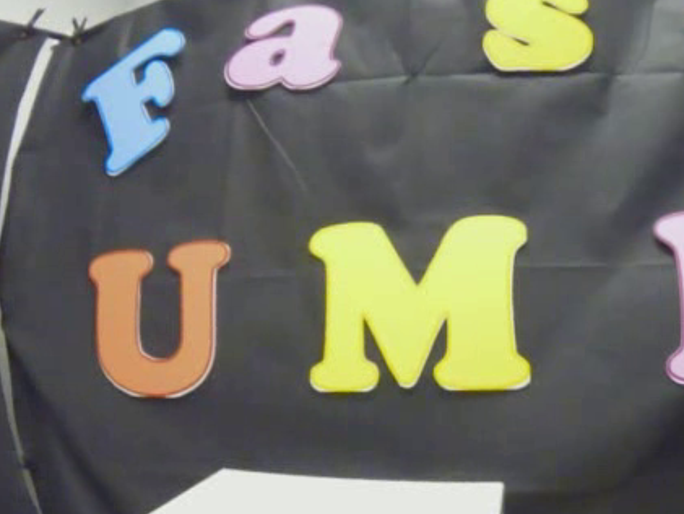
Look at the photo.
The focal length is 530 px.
camera-nearest of the point at [593, 493] and the point at [311, 287]	point at [593, 493]
estimated 3D distance, the point at [262, 407] to the point at [67, 309] (cm)	52.9
the point at [67, 309] depth (from camera) (cm)	102.1
viewer distance to the point at [447, 371] (cm)	77.6
